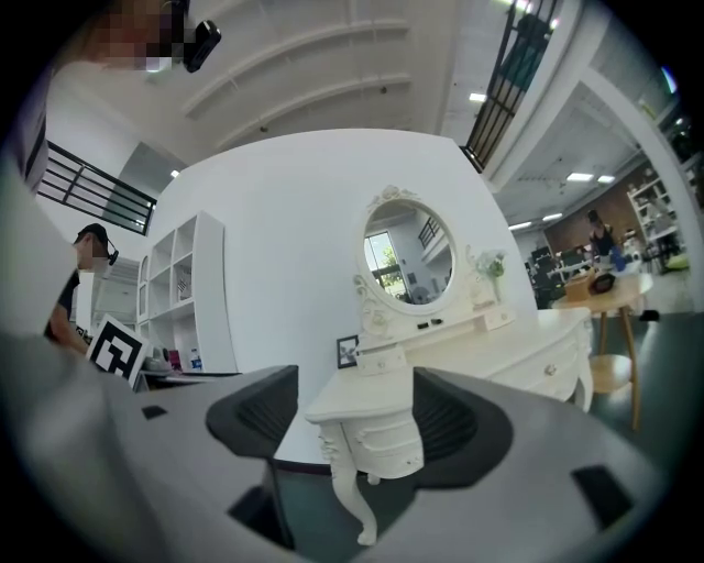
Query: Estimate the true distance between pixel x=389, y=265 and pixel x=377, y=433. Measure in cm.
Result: Around 69.3 cm, point to point.
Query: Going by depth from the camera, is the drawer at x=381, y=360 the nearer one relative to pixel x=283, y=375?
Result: nope
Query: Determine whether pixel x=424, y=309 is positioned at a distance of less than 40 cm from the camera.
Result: nope
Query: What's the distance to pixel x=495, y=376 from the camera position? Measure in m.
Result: It's about 0.303 m away.
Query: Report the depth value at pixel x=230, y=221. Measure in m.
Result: I'd estimate 1.074 m.
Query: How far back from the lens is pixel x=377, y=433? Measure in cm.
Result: Estimated at 31.0 cm.
